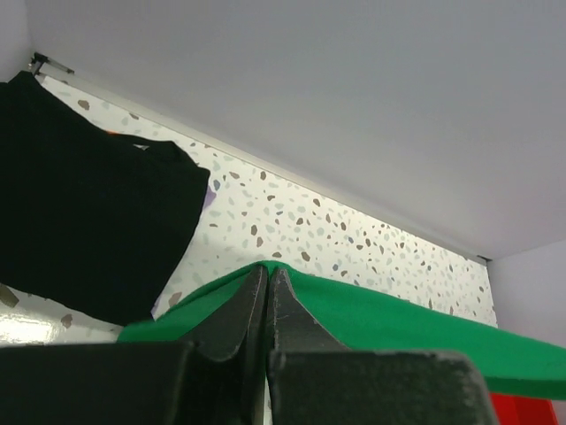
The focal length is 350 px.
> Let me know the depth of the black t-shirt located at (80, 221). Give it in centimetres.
38.2
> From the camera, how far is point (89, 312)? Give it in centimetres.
38.3
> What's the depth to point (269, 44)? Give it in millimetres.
488
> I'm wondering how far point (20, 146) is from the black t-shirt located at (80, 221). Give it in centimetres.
9.3
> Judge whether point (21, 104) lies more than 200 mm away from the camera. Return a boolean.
true
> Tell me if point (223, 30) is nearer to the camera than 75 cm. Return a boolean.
true
